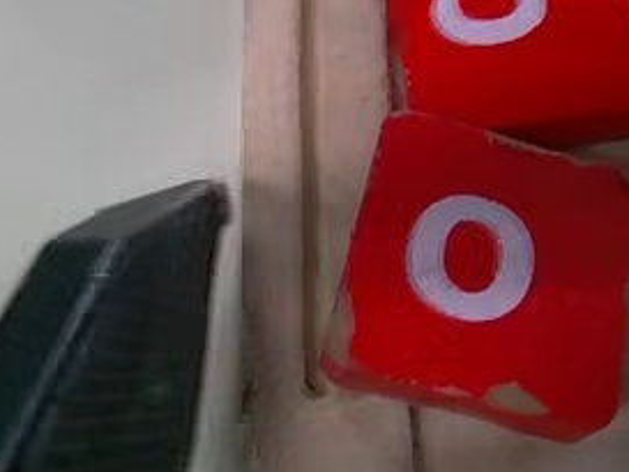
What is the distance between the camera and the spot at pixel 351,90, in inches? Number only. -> 4.5
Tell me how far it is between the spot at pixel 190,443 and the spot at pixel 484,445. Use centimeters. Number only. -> 3.2
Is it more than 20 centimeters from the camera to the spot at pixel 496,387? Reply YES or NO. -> NO
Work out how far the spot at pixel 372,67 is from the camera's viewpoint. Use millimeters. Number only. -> 116
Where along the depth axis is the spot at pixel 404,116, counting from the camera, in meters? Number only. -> 0.102
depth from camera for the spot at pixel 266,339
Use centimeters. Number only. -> 10.5
